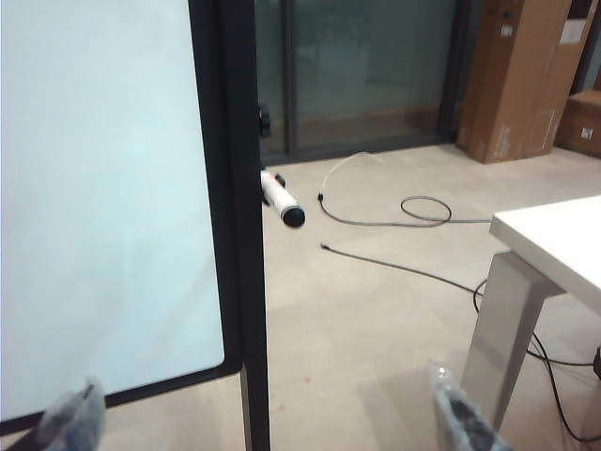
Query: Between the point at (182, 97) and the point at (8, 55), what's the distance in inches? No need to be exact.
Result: 4 in.
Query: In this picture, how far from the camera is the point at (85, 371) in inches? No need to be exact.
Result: 13 in.
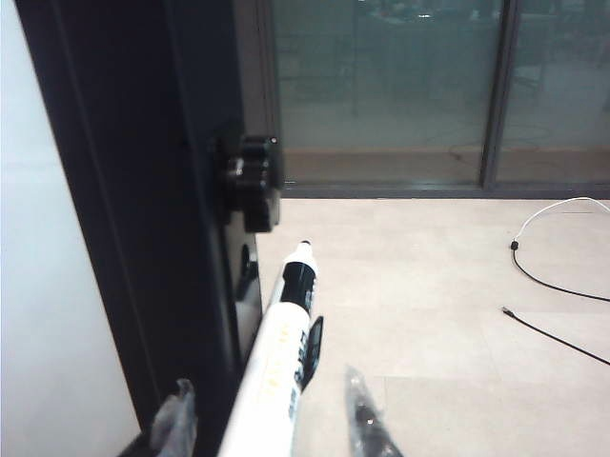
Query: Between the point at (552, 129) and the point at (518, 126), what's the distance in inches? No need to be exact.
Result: 6 in.
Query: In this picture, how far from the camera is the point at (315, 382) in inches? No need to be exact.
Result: 47 in.
